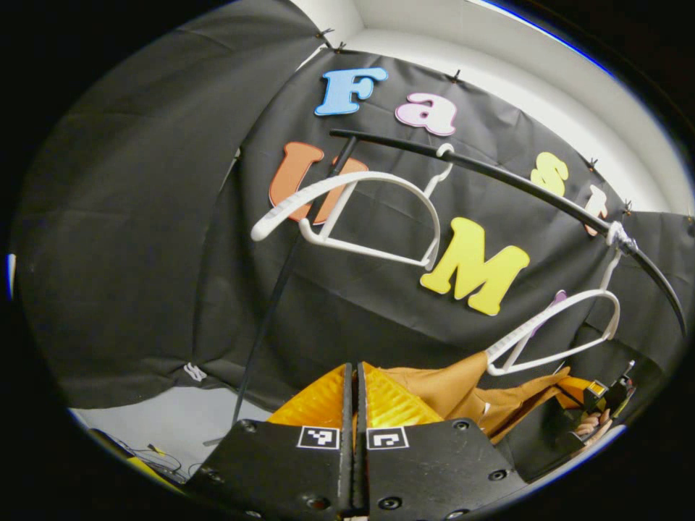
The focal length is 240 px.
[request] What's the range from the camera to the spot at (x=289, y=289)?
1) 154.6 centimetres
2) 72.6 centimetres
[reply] 2) 72.6 centimetres
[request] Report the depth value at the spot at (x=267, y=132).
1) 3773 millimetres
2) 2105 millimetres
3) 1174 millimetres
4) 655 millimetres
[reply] 4) 655 millimetres
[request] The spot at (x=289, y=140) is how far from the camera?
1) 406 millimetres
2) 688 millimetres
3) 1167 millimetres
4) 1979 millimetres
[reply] 2) 688 millimetres
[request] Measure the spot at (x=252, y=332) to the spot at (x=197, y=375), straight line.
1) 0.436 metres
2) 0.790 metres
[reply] 1) 0.436 metres
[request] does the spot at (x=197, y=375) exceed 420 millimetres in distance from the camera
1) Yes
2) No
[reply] 1) Yes
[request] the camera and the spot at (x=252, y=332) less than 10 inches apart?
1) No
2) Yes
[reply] 1) No
